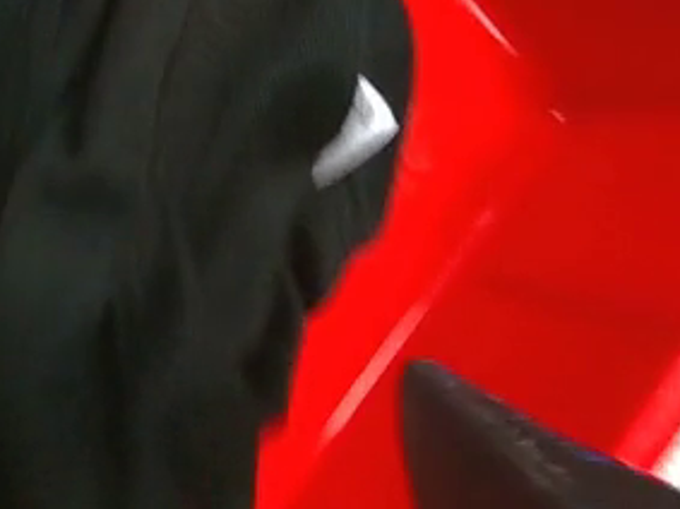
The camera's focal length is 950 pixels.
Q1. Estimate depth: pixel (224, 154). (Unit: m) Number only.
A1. 0.146

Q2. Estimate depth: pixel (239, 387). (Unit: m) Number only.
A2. 0.155

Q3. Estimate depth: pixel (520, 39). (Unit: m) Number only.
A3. 0.254

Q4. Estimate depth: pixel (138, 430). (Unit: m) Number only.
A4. 0.137

